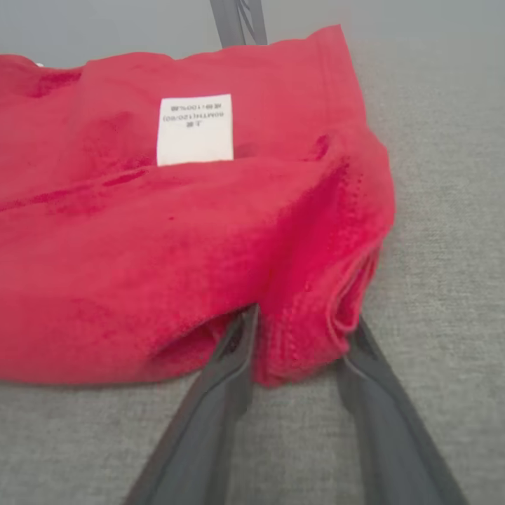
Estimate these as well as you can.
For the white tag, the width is 0.028m.
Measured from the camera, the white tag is 0.127m away.
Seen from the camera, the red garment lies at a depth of 0.110m.
